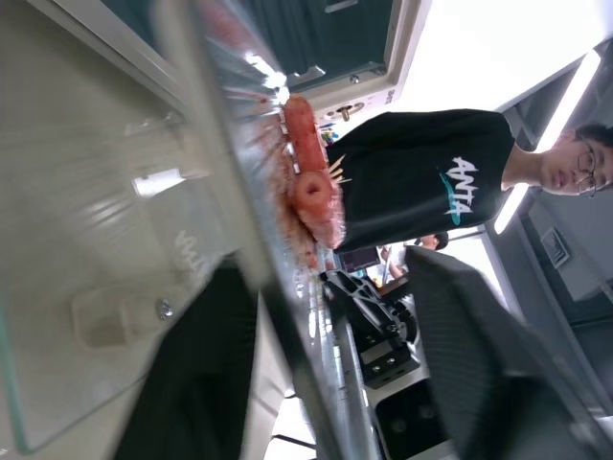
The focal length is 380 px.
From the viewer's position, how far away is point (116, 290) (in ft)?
0.534

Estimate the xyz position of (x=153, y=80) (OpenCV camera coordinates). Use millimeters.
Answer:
(-97, -96, 237)

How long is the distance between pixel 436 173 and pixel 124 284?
2.969ft

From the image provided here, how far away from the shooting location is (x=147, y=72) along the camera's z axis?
229mm

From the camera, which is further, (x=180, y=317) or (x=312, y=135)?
(x=312, y=135)

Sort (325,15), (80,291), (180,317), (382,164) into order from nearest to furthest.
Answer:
(180,317) → (80,291) → (325,15) → (382,164)

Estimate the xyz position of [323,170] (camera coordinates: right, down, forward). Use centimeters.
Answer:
(0.7, -2.5, 15.3)

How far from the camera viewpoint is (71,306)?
14.0 centimetres

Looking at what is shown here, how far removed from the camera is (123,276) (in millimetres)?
169

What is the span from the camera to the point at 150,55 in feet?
0.754

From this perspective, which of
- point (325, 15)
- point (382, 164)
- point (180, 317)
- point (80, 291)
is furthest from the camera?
point (382, 164)

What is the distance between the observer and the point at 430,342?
3.34 inches

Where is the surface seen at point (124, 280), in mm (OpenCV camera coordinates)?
(-82, 22, 168)

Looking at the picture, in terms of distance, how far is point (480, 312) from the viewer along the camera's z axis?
0.067 metres

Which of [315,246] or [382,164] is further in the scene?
[382,164]

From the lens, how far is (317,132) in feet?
0.522

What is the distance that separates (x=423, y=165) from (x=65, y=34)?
0.883m

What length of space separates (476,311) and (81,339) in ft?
0.456

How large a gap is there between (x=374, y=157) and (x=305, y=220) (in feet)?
2.726

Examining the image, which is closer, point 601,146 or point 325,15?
point 325,15

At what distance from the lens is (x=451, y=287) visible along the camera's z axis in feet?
0.248

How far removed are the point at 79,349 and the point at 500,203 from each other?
3.431ft

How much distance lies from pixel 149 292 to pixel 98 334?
0.117 feet
